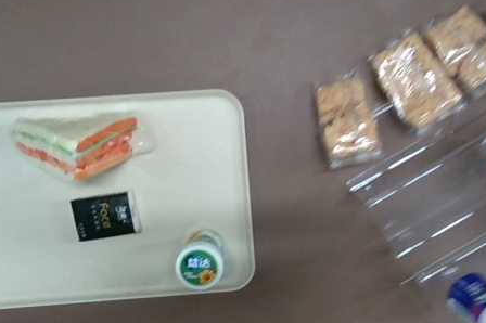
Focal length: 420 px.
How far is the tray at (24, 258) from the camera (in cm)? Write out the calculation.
Physical size ≈ 26.9 cm
Edges: (88, 97), (103, 300)
Apparent size = √((103 - 88)² + (300 - 97)²) = 204 px
Distance from the camera = focal length · physical size / apparent size = 420 · 26.9 / 204 = 55.4 cm
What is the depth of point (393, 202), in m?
0.570
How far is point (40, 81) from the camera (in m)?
0.519
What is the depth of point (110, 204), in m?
0.520
